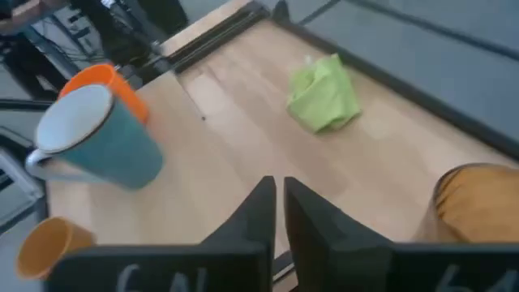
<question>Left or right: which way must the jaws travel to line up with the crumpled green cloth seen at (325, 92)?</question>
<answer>Right.</answer>
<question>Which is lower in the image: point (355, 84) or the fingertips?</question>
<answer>The fingertips.</answer>
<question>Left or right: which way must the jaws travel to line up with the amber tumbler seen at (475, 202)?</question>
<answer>Right.</answer>
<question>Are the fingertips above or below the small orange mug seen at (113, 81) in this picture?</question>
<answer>Below.</answer>
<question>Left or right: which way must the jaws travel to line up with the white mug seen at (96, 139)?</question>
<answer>Left.</answer>
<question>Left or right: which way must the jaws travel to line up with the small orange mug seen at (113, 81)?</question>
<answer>Left.</answer>
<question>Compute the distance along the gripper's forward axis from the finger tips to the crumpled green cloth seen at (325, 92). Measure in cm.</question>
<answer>40.5 cm.</answer>
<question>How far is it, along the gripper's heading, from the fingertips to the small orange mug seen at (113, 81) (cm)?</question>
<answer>26.0 cm.</answer>
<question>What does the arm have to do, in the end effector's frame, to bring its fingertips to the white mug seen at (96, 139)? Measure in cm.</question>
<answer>Left 17.7 cm / down 3.3 cm / forward 15.7 cm.</answer>
